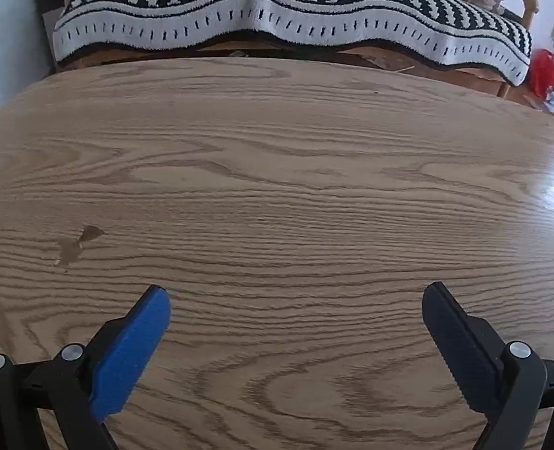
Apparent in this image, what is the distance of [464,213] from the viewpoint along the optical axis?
0.225 meters

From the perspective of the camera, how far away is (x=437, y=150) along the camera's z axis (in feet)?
0.896

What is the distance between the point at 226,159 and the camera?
0.815ft

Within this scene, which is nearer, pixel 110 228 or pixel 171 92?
pixel 110 228

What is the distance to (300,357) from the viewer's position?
6.29 inches

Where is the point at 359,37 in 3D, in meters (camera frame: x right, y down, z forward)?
(0.234, -0.532, 0.753)

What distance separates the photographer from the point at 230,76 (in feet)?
1.091

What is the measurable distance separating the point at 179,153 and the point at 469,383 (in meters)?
0.250

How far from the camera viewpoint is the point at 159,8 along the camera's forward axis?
649 mm

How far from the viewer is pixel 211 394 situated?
14.5cm

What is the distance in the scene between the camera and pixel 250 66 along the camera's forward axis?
13.77 inches

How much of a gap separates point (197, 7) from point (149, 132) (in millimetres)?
631

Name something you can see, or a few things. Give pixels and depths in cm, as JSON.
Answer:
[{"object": "black-and-white striped blanket", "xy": [291, 2], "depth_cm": 67.1}, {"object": "oval wooden table", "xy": [291, 184], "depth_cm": 23.4}]

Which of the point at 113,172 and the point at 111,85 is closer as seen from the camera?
the point at 113,172

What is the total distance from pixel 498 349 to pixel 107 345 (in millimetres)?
109

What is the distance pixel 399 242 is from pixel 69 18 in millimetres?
1011

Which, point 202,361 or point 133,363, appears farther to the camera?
point 202,361

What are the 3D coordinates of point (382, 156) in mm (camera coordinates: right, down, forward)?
(93, -60, 261)
